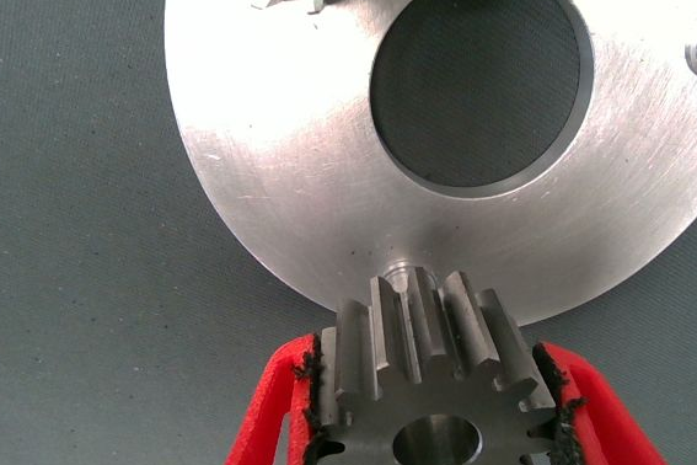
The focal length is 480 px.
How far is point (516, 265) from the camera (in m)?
0.132
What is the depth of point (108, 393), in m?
0.154
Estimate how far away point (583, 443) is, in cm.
7.2
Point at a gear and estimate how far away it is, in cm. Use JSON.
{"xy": [438, 402], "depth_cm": 7.8}
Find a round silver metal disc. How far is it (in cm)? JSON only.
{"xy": [293, 162], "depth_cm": 11.5}
